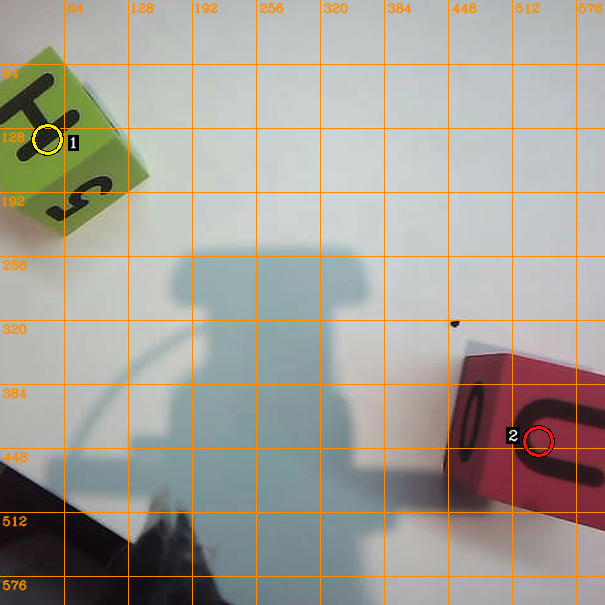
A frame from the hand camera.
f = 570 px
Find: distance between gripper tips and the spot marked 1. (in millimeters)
183 millimetres

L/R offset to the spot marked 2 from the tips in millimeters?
114 millimetres to the right

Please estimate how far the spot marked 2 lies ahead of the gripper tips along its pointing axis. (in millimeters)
82 millimetres

